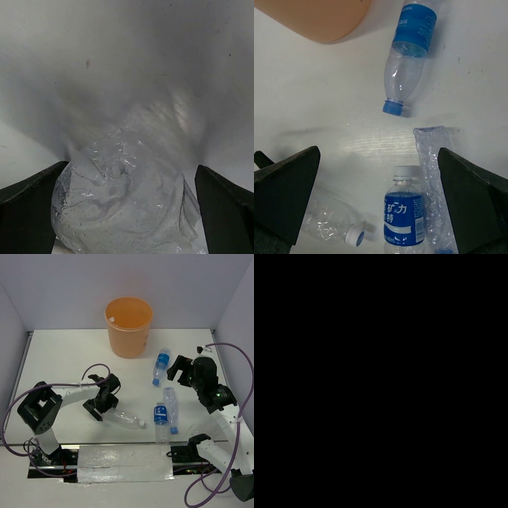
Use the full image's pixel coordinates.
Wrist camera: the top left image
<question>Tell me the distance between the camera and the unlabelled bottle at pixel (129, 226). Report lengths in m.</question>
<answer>about 0.157 meters</answer>
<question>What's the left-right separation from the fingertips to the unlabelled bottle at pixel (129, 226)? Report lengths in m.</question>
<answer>left: 0.002 meters</answer>
